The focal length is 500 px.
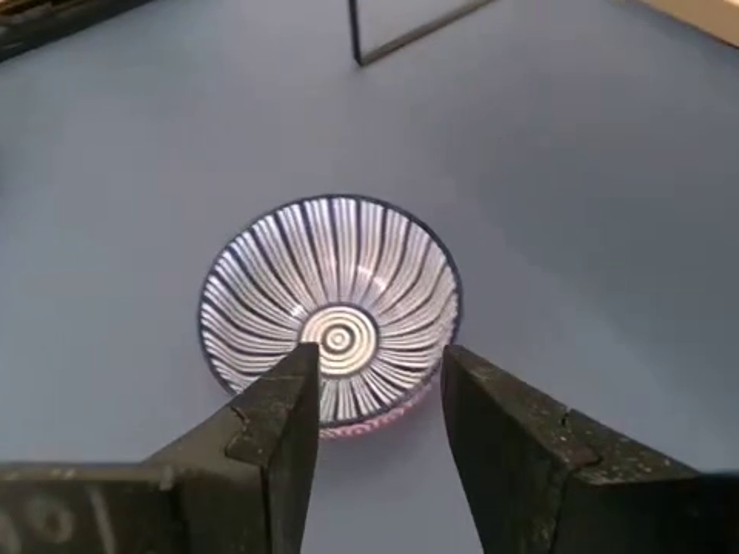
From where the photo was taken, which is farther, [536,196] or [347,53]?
[347,53]

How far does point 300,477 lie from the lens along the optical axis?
8.1 cm

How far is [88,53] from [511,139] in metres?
0.405

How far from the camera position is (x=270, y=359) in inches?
9.79

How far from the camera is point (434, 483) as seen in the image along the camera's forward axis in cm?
21.2

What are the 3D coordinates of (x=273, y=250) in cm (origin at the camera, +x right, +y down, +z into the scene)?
(-5.1, -1.4, 25.9)

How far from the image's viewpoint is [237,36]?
0.459 metres

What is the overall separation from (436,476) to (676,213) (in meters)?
0.202

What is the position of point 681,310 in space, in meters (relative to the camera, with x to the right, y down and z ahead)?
(0.151, 0.016, 0.253)

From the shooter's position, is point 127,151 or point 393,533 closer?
point 393,533

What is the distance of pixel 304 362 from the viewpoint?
0.308 feet

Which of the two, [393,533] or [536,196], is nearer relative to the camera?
[393,533]

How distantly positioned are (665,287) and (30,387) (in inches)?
13.66

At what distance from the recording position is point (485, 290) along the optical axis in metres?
0.271

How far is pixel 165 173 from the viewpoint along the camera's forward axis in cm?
36.5

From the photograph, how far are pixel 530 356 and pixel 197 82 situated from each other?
13.96 inches

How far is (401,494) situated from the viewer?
0.692 ft

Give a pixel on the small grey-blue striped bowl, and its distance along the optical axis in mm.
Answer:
[330, 323], 260 mm
